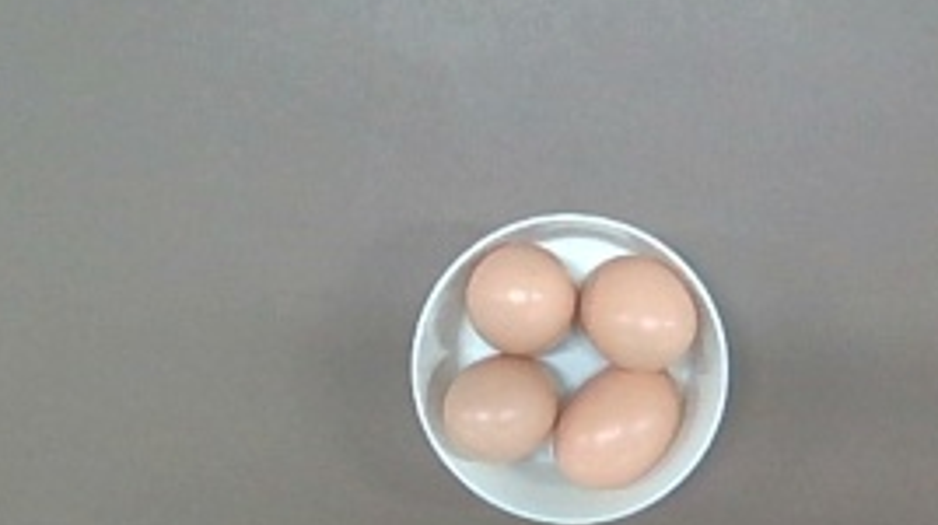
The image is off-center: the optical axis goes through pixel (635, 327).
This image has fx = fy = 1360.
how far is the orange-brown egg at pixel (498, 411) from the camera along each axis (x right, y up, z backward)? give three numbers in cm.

-5.1, -3.1, -50.7

